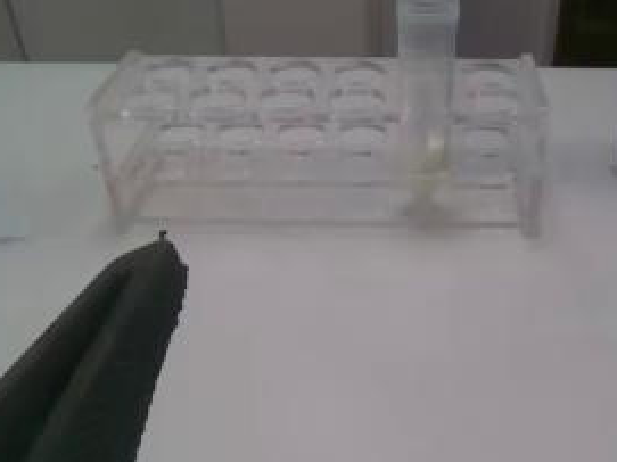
Looking from the camera, how much further away is the spot at pixel (80,126) than the spot at pixel (388,292), in centimetres? Number only.
18.4
From this vantage point, how far off is the spot at pixel (274,458), in centimetres? Number only.
28.7
Can you tell how far the spot at pixel (531,221) is from the camera, in centimetres? Number only.
40.2
What depth would a depth sensor at the camera report for the spot at pixel (376,353), in centimetres? Number only.
33.2
